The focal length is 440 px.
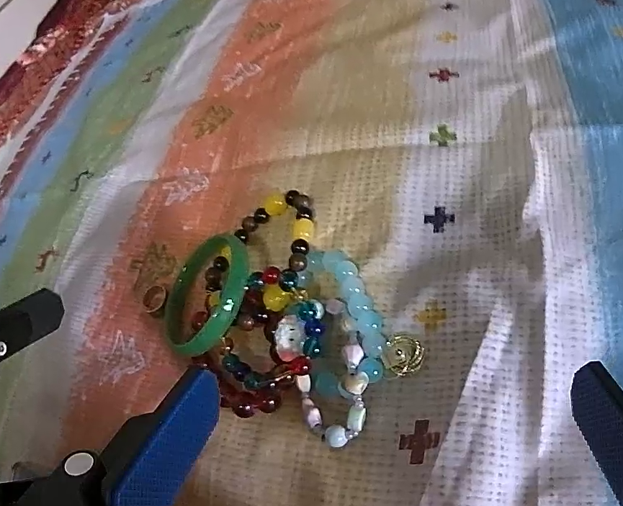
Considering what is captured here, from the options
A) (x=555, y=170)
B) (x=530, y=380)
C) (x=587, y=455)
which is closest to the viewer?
(x=587, y=455)

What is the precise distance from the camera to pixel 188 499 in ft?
0.641

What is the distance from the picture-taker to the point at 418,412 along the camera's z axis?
0.581 ft

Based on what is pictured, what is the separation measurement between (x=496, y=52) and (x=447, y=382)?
236mm

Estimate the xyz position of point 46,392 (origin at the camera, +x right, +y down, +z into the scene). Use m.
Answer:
(-0.196, 0.097, 0.267)

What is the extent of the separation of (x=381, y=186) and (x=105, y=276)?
208 mm

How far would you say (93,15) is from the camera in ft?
2.470

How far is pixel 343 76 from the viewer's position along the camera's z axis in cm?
32.0

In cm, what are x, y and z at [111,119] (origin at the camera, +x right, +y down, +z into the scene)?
(-22.6, -14.3, 44.0)

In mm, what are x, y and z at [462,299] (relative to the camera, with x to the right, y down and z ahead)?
(69, 21, 195)

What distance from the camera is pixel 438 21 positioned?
0.321m

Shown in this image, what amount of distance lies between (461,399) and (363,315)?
2.39 inches

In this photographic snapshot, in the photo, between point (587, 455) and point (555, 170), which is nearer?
point (587, 455)

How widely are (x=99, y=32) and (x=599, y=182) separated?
82.1cm

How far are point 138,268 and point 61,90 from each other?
48.5 cm

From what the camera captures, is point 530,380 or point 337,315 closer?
point 530,380

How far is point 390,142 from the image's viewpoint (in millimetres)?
263

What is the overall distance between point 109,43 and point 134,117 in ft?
1.020

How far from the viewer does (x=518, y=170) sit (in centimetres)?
21.6

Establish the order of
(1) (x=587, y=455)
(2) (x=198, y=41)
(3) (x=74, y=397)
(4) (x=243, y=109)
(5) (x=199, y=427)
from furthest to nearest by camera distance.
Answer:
(2) (x=198, y=41)
(4) (x=243, y=109)
(3) (x=74, y=397)
(1) (x=587, y=455)
(5) (x=199, y=427)

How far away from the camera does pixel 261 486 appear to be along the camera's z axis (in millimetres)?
187

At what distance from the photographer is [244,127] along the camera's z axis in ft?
1.093

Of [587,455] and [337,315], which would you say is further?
[337,315]
